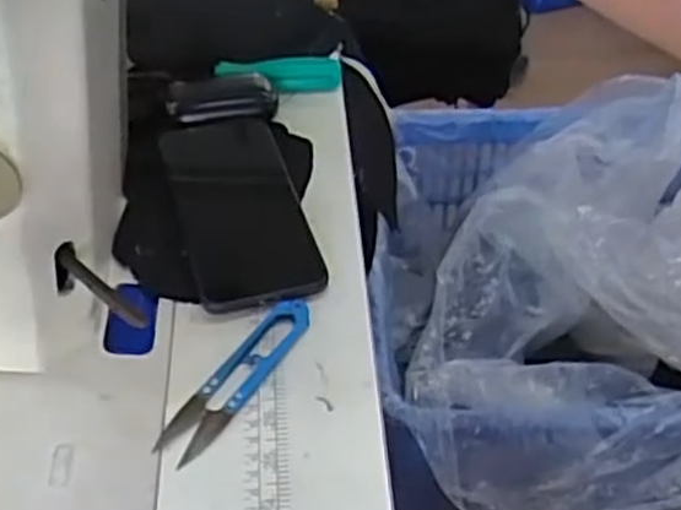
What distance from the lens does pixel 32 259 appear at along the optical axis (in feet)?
1.34

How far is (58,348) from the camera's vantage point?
1.526 feet

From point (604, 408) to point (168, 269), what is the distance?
0.36 metres

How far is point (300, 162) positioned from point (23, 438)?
10.70 inches

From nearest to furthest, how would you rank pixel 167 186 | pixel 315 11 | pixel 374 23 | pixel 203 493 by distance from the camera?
pixel 203 493 < pixel 167 186 < pixel 315 11 < pixel 374 23

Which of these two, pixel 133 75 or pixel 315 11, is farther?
pixel 315 11

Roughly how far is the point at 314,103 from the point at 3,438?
1.165 feet

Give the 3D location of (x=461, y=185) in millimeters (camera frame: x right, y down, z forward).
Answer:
(145, -83, 1027)

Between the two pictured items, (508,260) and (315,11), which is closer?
(508,260)

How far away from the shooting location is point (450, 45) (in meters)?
1.44

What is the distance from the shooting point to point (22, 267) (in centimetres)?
40.8

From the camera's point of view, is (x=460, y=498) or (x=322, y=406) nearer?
(x=322, y=406)

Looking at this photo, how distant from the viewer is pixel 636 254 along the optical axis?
69.5cm

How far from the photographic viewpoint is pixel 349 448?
17.57 inches

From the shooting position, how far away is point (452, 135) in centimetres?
98.2

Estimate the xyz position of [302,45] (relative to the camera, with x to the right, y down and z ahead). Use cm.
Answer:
(-3.2, -17.7, 71.6)

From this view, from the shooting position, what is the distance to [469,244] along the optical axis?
634 millimetres

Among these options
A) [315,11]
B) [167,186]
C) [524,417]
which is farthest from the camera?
[315,11]

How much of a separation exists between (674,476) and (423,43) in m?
0.95

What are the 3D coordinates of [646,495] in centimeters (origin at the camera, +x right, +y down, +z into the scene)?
(20.7, 16.4, 59.3)

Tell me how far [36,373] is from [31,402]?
0.02 m

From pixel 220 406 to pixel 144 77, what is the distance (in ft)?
1.05

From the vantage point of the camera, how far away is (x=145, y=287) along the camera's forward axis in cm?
51.8
